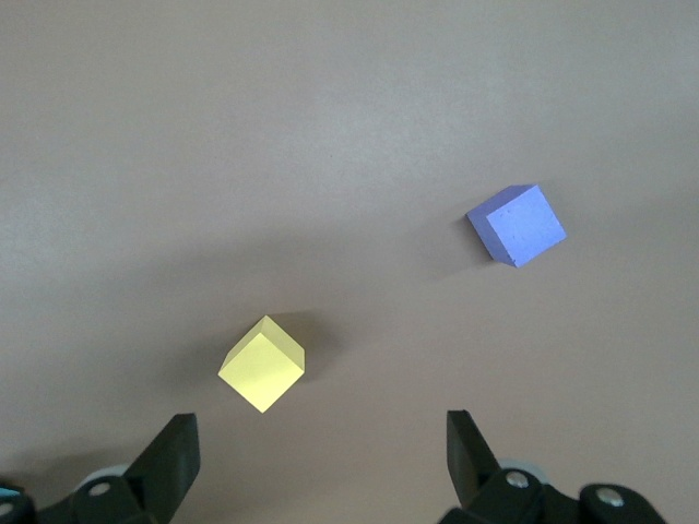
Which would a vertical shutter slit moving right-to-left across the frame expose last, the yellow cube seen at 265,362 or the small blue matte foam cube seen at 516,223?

the yellow cube

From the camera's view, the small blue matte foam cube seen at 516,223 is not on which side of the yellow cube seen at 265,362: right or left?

left

